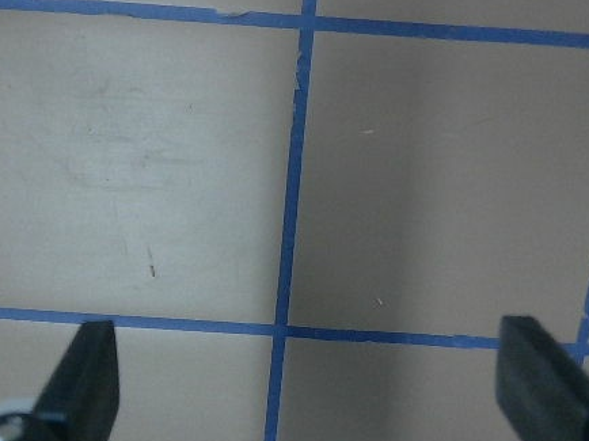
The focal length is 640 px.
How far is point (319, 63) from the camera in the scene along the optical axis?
44.1 centimetres

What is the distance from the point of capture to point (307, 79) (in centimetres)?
44.4

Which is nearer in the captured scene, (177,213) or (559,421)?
(559,421)

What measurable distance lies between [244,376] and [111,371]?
1.292 feet

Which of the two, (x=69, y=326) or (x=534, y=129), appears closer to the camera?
(x=534, y=129)

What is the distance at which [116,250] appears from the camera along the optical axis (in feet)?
1.58

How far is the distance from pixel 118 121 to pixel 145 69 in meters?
0.04

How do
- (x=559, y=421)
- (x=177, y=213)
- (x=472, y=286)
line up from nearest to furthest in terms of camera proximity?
(x=559, y=421), (x=177, y=213), (x=472, y=286)

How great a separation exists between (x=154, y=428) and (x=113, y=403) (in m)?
0.42

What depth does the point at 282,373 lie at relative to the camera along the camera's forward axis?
522 millimetres

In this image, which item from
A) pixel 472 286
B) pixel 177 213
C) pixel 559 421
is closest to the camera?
pixel 559 421

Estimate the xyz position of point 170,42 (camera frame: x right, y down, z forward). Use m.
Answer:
(-0.086, -0.124, 0.431)

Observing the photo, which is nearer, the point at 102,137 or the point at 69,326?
the point at 102,137

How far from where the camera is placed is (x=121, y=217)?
1.548ft

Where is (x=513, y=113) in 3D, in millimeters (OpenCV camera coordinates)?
(157, -77, 459)

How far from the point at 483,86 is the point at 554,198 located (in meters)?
0.10

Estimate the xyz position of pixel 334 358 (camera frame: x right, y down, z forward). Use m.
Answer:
(0.032, 0.110, 0.520)

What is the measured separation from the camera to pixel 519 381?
0.450ft

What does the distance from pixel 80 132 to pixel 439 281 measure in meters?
0.29

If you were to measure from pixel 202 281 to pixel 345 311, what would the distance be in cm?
11.4

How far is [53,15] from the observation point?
42.1 cm

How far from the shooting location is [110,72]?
1.430 ft

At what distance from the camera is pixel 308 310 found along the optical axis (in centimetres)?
50.4
